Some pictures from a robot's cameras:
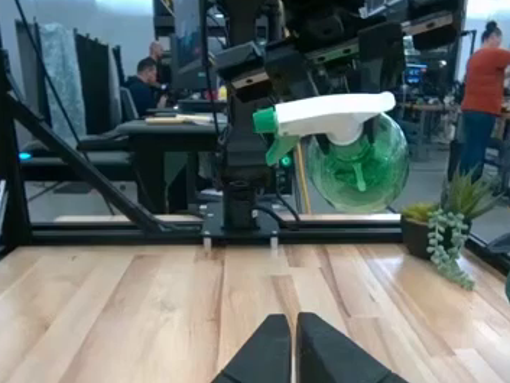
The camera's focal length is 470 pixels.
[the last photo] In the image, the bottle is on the right.
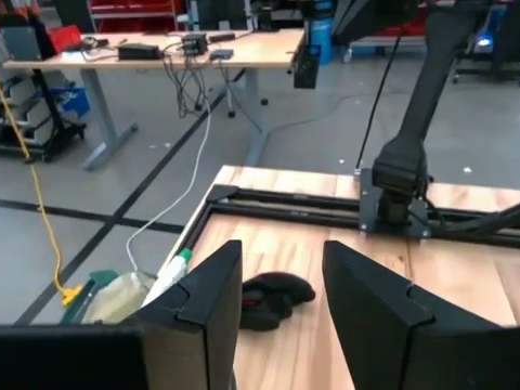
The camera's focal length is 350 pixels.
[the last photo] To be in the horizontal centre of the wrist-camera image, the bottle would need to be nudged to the right.
